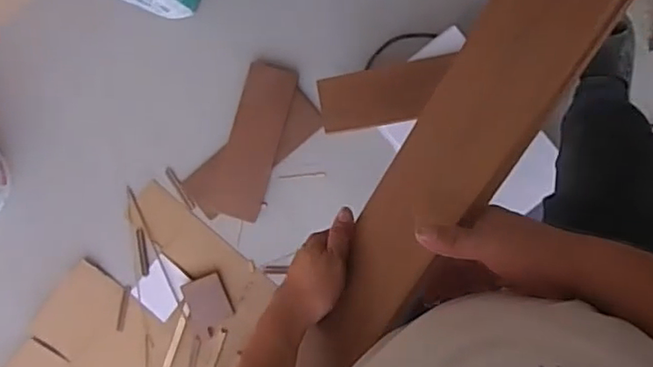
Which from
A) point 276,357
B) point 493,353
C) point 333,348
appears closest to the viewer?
point 493,353

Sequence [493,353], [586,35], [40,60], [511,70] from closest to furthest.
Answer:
[493,353] → [586,35] → [511,70] → [40,60]

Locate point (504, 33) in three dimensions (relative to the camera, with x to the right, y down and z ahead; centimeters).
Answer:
(14.5, -12.2, 48.0)

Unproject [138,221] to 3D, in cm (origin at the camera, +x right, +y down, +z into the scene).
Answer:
(-51.0, 10.4, 159.0)

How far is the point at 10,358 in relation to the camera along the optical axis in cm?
165.6

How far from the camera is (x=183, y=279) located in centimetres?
157.9

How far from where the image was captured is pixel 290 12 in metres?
1.554

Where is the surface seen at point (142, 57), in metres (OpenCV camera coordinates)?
(-0.488, -0.333, 1.564)

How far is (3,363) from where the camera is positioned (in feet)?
5.462

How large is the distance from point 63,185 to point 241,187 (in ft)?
1.670

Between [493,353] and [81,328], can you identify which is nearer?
[493,353]

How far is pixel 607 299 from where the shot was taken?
1.375 ft

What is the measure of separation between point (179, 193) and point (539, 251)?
4.148 feet

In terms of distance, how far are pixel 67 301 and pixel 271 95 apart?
2.680 feet

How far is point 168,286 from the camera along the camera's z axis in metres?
1.582

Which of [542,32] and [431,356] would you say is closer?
[431,356]

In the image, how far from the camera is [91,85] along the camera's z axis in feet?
5.164

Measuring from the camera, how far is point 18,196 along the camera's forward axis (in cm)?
163.8

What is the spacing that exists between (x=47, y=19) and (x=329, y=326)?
1.287 meters

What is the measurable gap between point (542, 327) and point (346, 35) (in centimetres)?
127.7

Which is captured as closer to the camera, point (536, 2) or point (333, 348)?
point (536, 2)

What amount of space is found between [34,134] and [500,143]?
1485 mm

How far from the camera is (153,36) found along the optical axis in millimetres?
1553
